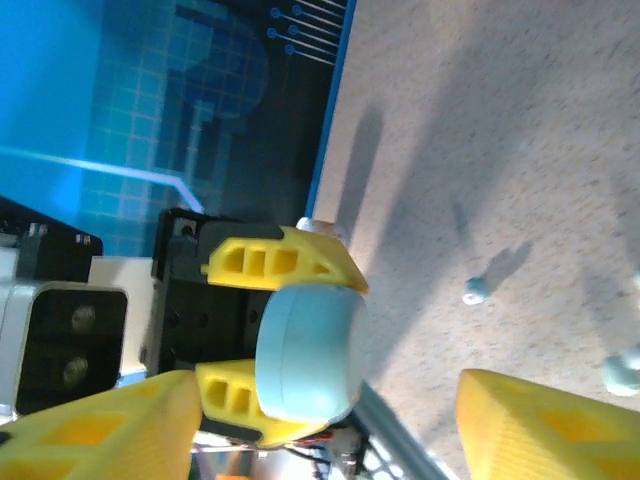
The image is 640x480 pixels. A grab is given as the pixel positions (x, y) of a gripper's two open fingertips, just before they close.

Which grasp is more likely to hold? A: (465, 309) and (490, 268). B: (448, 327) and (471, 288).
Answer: A

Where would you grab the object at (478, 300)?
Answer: [[477, 314], [482, 268]]

